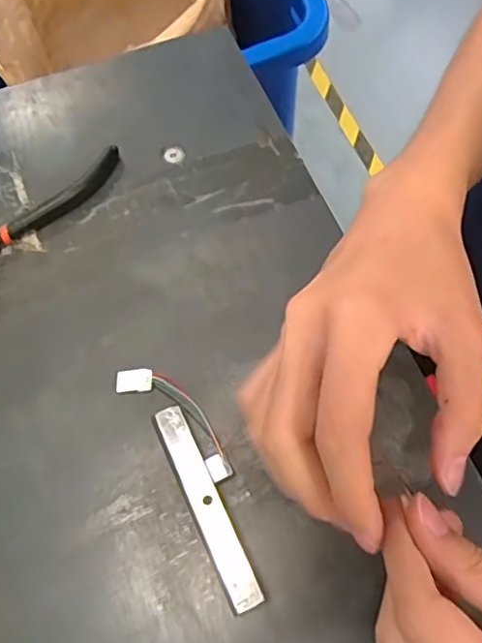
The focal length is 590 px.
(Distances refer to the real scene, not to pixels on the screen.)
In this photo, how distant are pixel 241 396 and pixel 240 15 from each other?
718 millimetres

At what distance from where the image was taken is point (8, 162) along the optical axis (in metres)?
0.39

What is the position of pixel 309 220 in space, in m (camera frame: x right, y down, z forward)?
(0.041, -0.061, 0.348)

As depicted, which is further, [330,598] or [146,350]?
[146,350]

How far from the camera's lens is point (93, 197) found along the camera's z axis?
0.36m

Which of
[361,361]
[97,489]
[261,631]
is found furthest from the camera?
[97,489]

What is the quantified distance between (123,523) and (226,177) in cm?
20.7

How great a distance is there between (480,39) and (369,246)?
19.8 cm

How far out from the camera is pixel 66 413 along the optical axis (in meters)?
0.31

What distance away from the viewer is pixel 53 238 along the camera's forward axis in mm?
355

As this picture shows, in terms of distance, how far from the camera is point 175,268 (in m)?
0.34

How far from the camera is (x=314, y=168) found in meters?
1.39

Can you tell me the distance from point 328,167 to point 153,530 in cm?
124.0

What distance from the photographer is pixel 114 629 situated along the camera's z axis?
0.890 feet

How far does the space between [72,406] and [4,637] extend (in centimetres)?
10.5

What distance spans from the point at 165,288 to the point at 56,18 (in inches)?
28.66

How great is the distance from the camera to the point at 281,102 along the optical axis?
678 millimetres

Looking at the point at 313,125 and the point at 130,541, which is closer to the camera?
the point at 130,541

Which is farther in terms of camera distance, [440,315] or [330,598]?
[330,598]

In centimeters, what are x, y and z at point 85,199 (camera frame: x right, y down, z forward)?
(-9.4, -7.5, 36.4)

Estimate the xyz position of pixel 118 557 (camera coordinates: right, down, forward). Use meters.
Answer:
(-0.056, 0.109, 0.284)

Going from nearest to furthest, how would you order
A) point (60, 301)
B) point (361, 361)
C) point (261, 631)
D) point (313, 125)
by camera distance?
point (361, 361), point (261, 631), point (60, 301), point (313, 125)

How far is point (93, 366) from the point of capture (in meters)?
0.32
